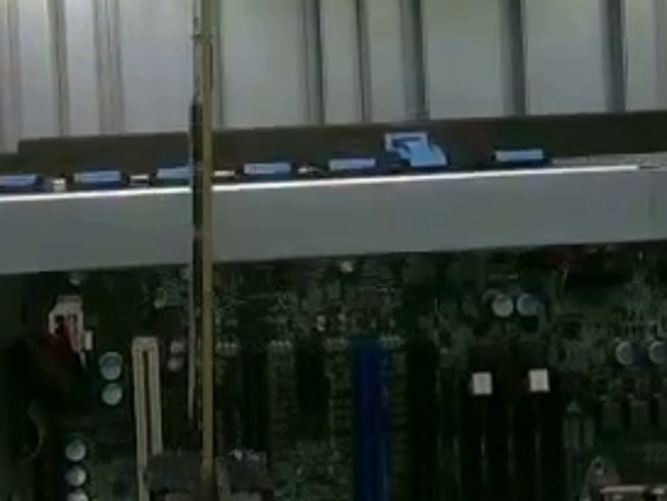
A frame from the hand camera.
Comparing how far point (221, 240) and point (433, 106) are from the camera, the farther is point (433, 106).
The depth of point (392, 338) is 377 mm.
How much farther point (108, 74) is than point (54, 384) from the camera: 74 mm.
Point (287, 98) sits 377 mm from the camera.
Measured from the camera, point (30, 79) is 358 mm away.
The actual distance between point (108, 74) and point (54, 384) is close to 132 mm.
